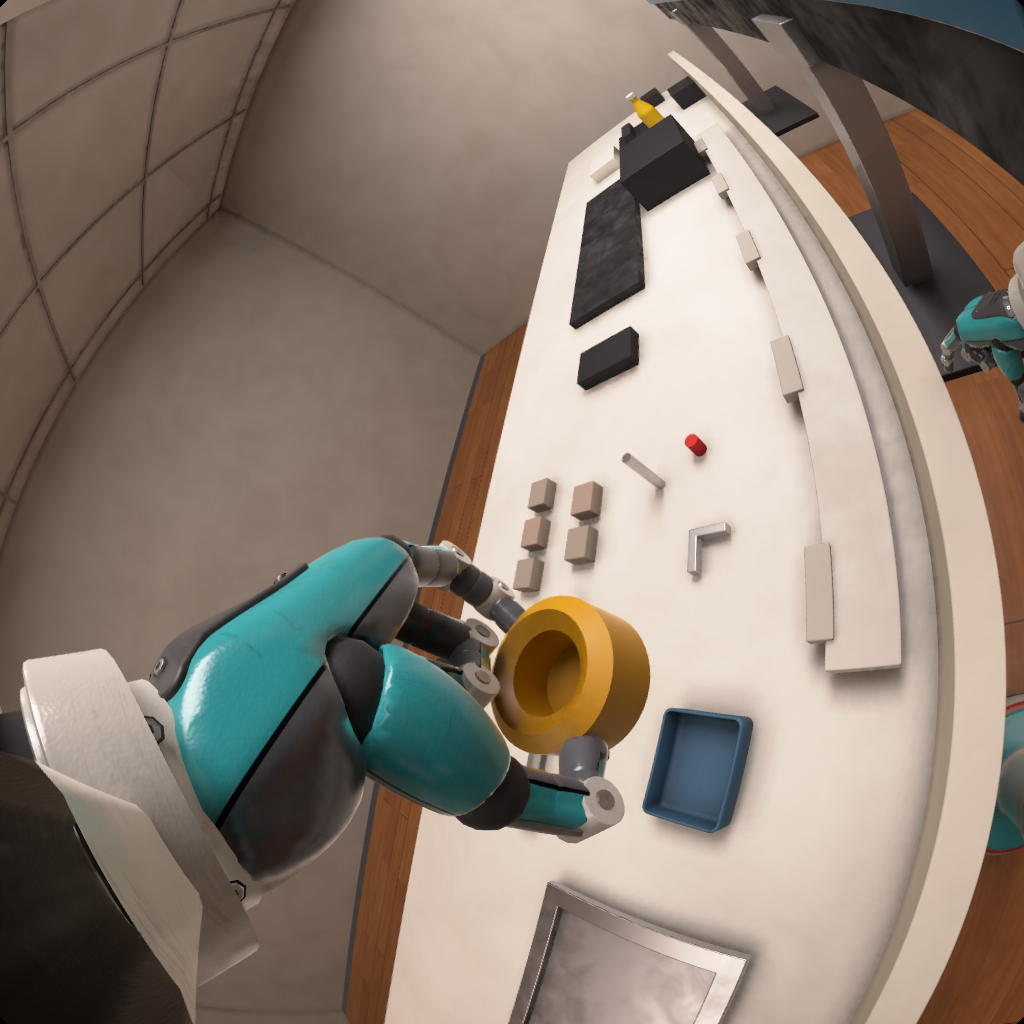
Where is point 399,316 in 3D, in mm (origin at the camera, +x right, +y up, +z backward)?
(-1027, 1785, -3593)

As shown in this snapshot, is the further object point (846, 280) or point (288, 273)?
point (288, 273)

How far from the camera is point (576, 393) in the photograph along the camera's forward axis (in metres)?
0.90

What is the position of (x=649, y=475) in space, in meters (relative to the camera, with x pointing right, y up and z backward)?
(0.197, 0.052, -0.598)

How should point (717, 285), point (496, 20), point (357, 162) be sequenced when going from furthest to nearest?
point (357, 162) > point (496, 20) > point (717, 285)

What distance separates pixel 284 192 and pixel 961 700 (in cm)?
411.5

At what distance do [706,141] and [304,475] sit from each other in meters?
2.95

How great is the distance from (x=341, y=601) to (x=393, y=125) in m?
3.30

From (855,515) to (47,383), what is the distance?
3.36 metres

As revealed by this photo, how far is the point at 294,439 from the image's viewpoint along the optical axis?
9.246ft

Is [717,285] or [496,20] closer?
[717,285]

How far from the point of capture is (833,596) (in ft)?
1.10

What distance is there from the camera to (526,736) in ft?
0.30

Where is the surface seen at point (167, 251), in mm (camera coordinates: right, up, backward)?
(-2653, 2006, -2152)

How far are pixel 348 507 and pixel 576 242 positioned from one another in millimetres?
2413

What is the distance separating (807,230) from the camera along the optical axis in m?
0.53

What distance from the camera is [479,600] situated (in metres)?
0.12

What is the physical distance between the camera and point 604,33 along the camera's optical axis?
50.00 inches

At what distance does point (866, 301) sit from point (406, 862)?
3.08 metres

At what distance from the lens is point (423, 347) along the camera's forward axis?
3.70 m

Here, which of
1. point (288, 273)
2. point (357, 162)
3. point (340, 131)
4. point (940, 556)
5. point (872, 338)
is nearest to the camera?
point (940, 556)

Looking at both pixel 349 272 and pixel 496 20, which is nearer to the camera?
pixel 496 20

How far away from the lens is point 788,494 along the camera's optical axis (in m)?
0.46
